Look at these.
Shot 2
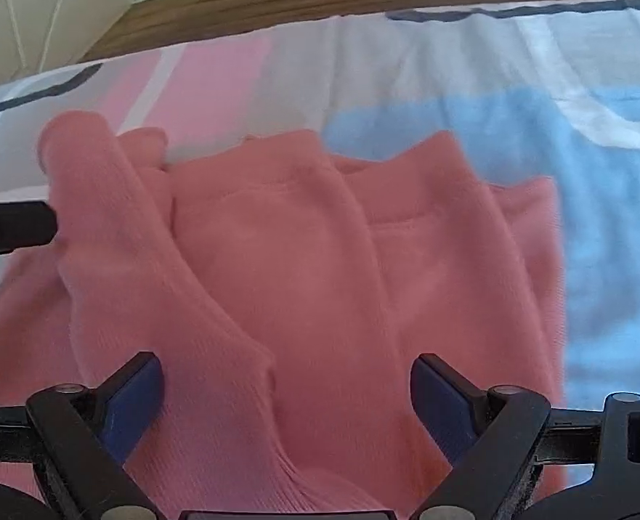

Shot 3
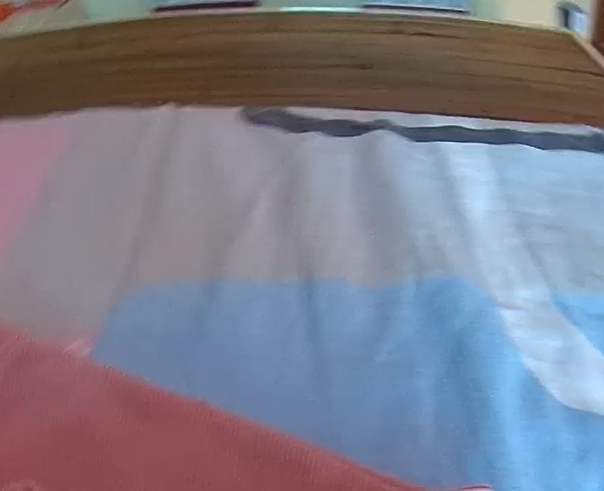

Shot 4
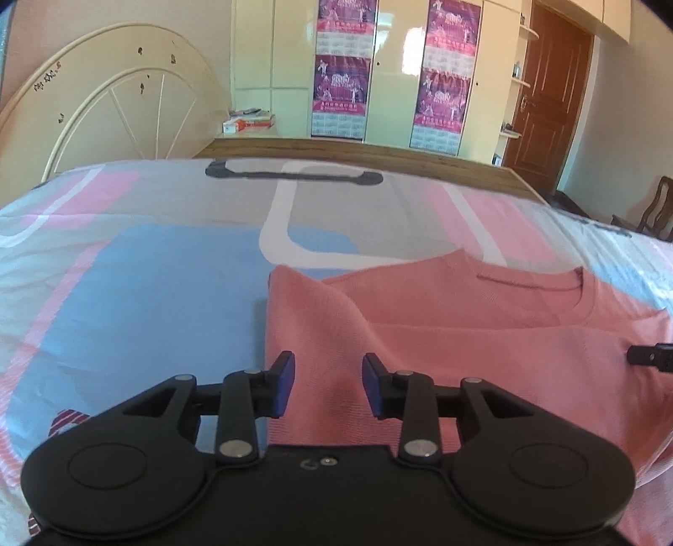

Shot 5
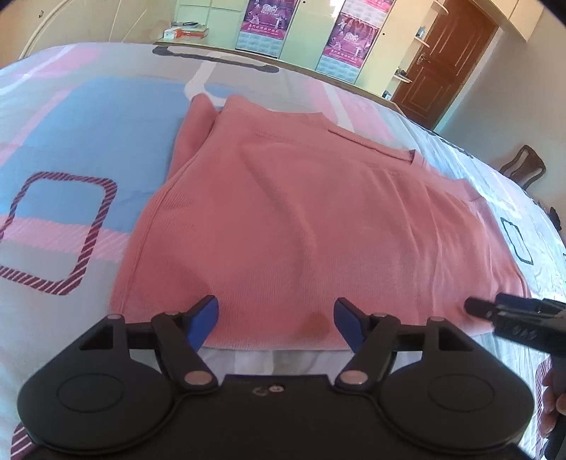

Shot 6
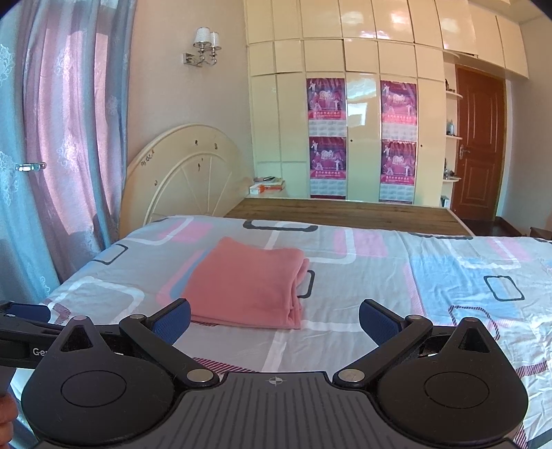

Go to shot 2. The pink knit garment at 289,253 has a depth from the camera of 23.2 cm.
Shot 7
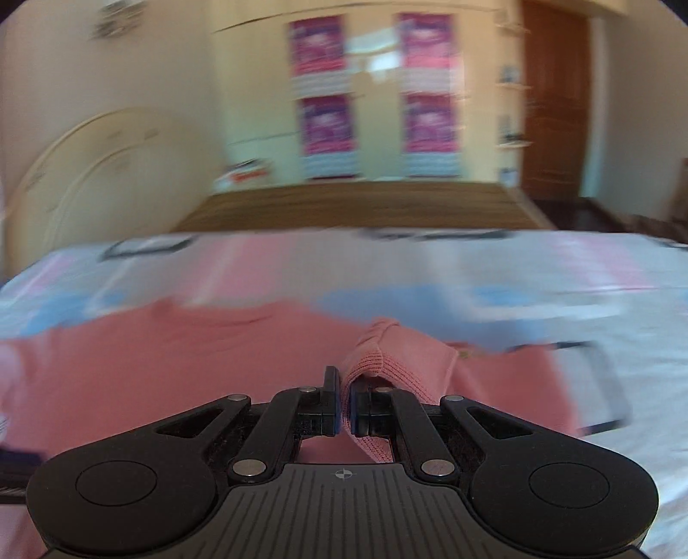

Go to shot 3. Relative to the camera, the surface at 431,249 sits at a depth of 26.1 cm.
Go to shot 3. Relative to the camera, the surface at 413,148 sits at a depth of 32.6 cm.
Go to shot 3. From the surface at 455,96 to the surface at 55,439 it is 122.8 cm.
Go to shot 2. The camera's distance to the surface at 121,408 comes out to 10.1 cm.
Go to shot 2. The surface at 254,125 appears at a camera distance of 36.8 cm.
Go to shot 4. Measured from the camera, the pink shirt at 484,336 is 21.1 cm away.
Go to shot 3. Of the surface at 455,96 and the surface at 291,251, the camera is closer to the surface at 291,251.
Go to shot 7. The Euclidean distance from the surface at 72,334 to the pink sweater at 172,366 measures 23.4 cm.
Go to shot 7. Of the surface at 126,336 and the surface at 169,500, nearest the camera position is the surface at 169,500.
